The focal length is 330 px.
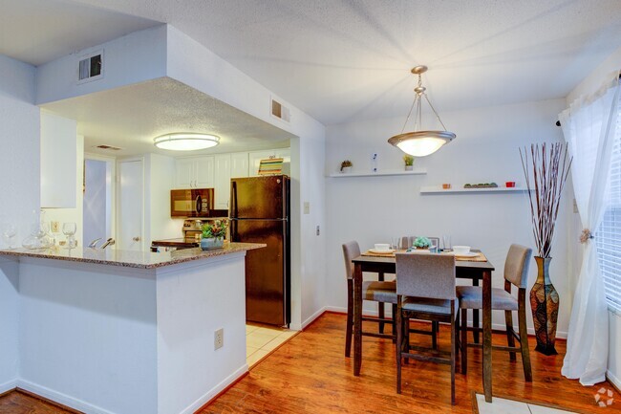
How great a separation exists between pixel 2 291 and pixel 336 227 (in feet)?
10.3

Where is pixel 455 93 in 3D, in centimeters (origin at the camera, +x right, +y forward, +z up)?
(136, 307, 107)

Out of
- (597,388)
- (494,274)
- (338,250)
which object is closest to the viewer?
(597,388)

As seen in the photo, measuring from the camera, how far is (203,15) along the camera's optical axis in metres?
1.83

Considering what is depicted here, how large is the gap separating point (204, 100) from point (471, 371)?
2.90 m

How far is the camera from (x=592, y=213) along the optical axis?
98.2 inches

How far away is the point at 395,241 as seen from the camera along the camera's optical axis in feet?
12.6

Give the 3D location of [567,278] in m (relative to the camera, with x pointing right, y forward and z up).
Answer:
(2.51, 3.19, -0.70)

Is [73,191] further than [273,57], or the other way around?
[73,191]

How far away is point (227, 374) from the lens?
7.82 feet

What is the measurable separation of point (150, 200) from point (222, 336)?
2.69m

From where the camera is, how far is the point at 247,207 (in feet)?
12.0

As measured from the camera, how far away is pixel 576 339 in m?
2.45

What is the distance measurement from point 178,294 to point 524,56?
288 centimetres

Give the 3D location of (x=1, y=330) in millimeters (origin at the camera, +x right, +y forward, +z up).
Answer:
(-2211, 2344, -882)

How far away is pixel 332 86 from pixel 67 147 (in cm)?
232

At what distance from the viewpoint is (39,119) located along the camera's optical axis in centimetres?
253

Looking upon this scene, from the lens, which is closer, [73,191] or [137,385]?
[137,385]

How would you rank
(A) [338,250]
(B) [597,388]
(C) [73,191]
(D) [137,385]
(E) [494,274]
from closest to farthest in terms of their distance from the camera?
(D) [137,385] → (B) [597,388] → (C) [73,191] → (E) [494,274] → (A) [338,250]

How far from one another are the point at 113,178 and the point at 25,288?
2.57 meters

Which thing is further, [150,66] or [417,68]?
[417,68]

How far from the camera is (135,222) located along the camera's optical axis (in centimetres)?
448

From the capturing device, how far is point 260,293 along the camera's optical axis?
3.64m
